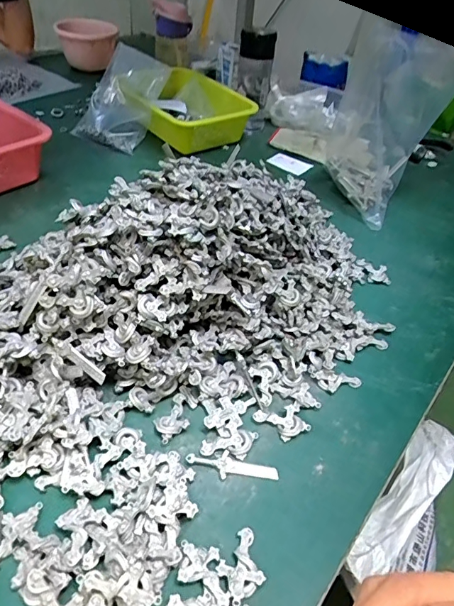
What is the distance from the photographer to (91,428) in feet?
1.22

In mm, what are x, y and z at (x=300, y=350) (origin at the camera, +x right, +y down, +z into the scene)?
(78, 51, 468)

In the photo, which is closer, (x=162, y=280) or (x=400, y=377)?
(x=162, y=280)

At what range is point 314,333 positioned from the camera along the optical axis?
488 mm

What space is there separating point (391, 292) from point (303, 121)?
0.61 m

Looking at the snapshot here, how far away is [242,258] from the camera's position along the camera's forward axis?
1.510 feet

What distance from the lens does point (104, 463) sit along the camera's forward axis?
0.36 metres

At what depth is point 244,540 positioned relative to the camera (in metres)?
0.33

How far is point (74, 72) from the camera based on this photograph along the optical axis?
1.17m

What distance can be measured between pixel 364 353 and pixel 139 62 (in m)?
0.69

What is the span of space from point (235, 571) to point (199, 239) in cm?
27.4

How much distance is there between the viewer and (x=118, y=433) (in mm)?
383

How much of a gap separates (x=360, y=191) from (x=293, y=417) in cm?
46.8

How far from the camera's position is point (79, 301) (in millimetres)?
384

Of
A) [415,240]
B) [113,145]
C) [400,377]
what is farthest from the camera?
[113,145]

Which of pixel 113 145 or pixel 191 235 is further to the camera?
pixel 113 145

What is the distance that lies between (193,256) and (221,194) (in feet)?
0.24

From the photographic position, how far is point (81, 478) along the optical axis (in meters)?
0.35

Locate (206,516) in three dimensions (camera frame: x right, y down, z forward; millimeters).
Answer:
(-16, 169, 348)

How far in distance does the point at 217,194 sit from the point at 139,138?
1.539 ft

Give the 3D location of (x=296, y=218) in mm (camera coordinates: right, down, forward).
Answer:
(84, -103, 537)

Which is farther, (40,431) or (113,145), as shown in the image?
(113,145)

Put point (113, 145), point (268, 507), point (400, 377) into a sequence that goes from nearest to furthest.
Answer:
point (268, 507) < point (400, 377) < point (113, 145)
